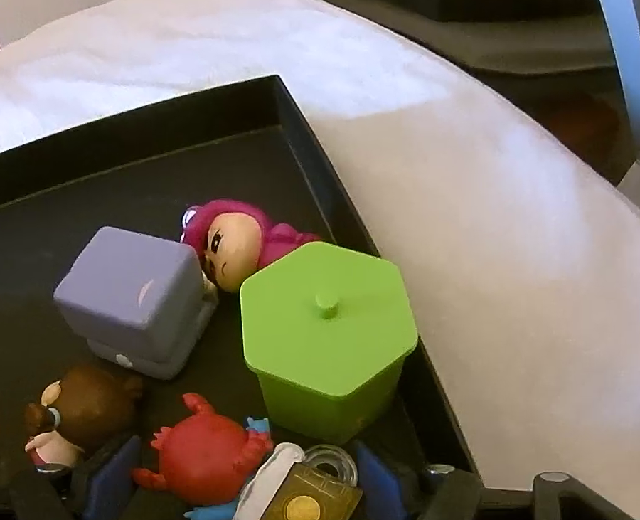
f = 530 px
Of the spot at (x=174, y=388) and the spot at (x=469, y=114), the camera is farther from the spot at (x=469, y=114).
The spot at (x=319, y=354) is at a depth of 0.14 meters.
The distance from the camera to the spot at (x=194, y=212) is 0.20 meters.
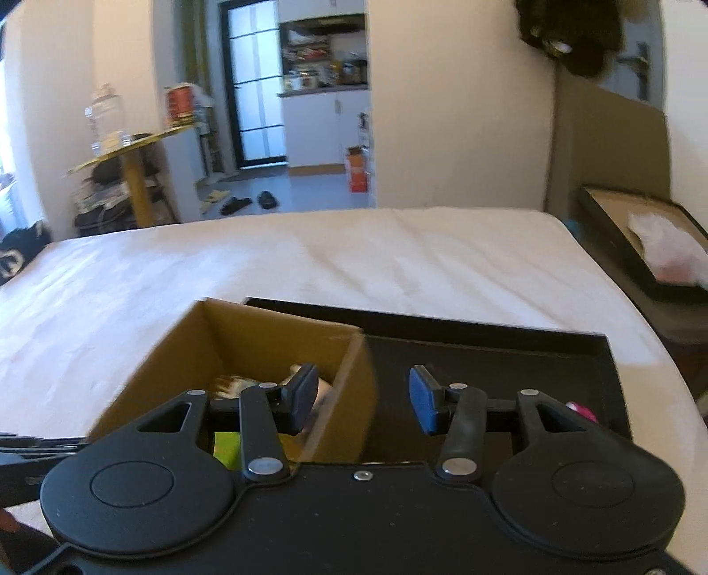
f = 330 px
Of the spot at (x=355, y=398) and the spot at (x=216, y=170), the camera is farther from the spot at (x=216, y=170).
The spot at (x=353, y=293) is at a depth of 0.43 meters.
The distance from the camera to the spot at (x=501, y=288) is 0.41 meters.
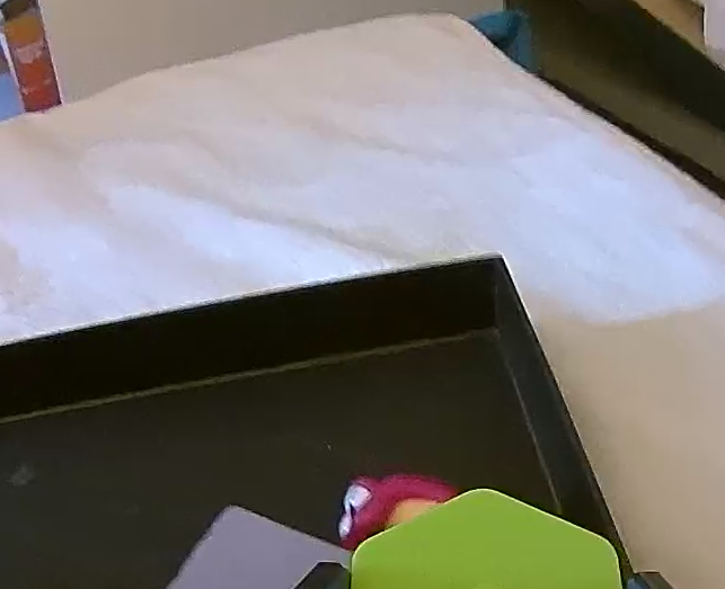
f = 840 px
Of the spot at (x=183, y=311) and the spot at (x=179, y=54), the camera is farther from the spot at (x=179, y=54).
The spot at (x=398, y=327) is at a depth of 0.29 meters.
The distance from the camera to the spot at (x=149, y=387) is 0.30 meters.
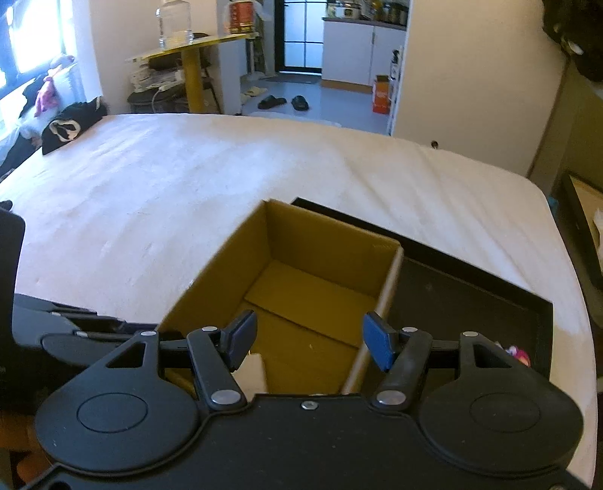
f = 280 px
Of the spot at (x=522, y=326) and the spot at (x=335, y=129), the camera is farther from the spot at (x=335, y=129).
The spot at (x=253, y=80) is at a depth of 2.51 meters.
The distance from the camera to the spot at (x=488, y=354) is 0.07 meters.
